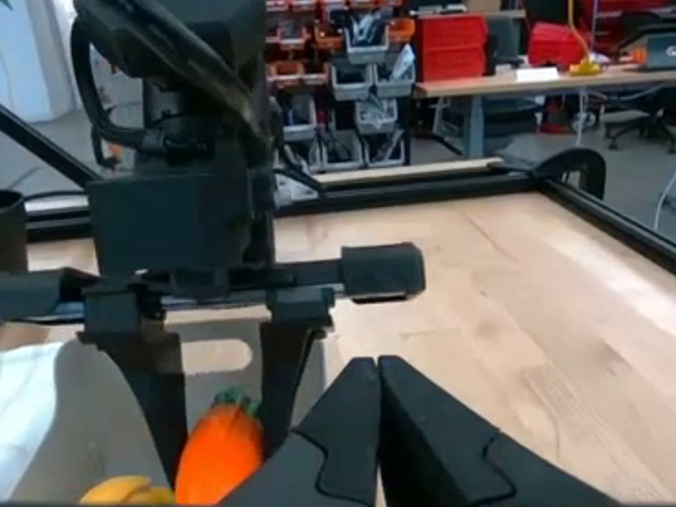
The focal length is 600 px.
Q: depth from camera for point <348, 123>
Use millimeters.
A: 2134 millimeters
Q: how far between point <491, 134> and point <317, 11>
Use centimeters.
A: 134.5 centimeters
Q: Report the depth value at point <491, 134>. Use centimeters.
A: 302.5 centimeters
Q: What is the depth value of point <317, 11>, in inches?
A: 78.5 inches
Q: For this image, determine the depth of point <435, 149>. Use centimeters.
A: 316.5 centimeters
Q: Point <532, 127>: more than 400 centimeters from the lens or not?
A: no
